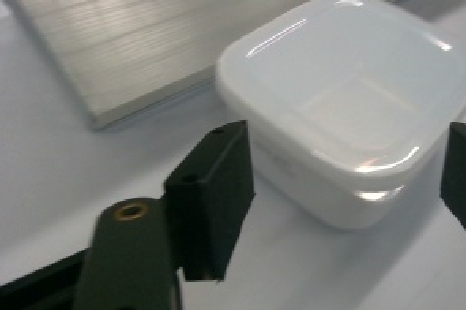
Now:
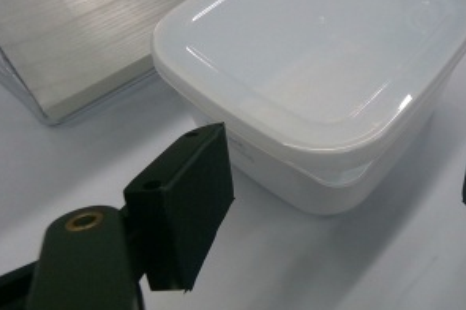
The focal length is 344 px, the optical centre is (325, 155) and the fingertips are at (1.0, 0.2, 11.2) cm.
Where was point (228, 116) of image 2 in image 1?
[271, 128]
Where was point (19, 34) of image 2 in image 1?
[69, 44]
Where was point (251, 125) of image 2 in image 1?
[290, 137]
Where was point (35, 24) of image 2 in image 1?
[83, 37]
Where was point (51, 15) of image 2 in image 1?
[97, 30]
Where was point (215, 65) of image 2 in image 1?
[270, 87]
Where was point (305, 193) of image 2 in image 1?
[333, 208]
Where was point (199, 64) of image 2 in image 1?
[257, 84]
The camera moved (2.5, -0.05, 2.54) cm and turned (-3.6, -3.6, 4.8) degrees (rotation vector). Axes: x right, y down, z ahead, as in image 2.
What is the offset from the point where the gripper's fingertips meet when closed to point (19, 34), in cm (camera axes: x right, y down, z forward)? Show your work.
In image 1: (69, 44)
Lens distortion: small
Corrected for the turn = (69, 44) rotated by (3.6, 3.6, -4.8) degrees = (88, 46)
Shift in x = 88 - 19 = 69 px
Pixels from centre = 88 - 325 = -237 px
Depth = (focal length × move right - pixels from centre × move ahead) / shift = (344 × 2.5 - (-237) × 2.54) / 69 = (860 - (-601.98)) / 69 = 1461.98 / 69 = 21.2 cm
Right of the camera = (x - centre x) × depth / focal length = (19 - 325) × 21.2 / 344 = -18.9 cm
Down from the camera = (y - centre y) × depth / focal length = (34 - 155) × 21.2 / 344 = -7.5 cm
From the fingertips = (right, down, depth) - fingertips = (-18.9, -7.5, 21.2) - (1.0, 0.2, 11.2) = (-19.9, -7.7, 10.0) cm
Would closing now pinch that exact spot? no
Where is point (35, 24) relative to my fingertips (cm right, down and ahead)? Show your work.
In image 1: (83, 37)
Lens distortion: small
Corrected for the turn = (83, 37) rotated by (3.6, 3.6, -4.8) degrees = (100, 37)
Shift in x = 100 - 35 = 65 px
Pixels from centre = 100 - 325 = -225 px
Depth = (focal length × move right - pixels from centre × move ahead) / shift = (344 × 2.5 - (-225) × 2.54) / 65 = (860 - (-571.5)) / 65 = 1431.5 / 65 = 22.0 cm
Right of the camera ≈ -18.7 cm
Down from the camera ≈ -8.4 cm
From the fingertips = (right, down, depth) - fingertips = (-18.7, -8.4, 22.0) - (1.0, 0.2, 11.2) = (-19.7, -8.6, 10.8) cm
Would closing now pinch that exact spot? no
